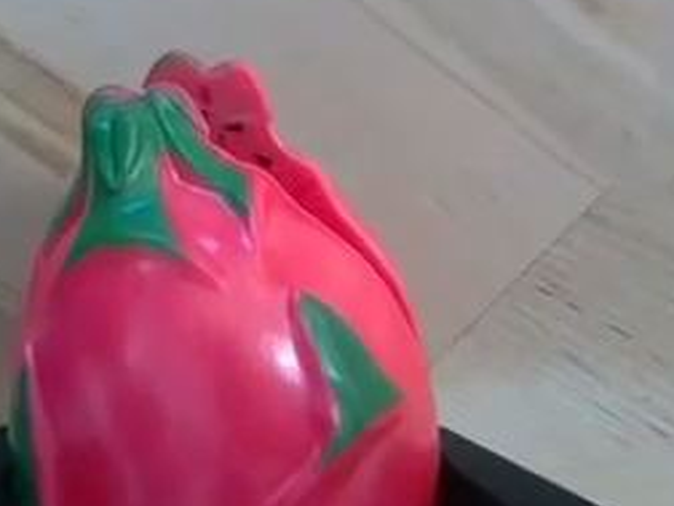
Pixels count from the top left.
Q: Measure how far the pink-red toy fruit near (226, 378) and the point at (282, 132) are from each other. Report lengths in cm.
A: 4.2 cm
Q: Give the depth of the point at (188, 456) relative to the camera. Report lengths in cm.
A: 7.9 cm
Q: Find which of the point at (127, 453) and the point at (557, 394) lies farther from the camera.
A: The point at (557, 394)
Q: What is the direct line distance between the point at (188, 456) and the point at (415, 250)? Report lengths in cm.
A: 4.9 cm
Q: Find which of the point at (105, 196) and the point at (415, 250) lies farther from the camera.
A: The point at (415, 250)
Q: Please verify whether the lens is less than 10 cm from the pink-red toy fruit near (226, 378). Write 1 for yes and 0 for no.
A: 1
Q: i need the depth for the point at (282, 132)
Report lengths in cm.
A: 11.2 cm
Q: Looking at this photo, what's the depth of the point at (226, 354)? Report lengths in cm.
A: 8.0 cm
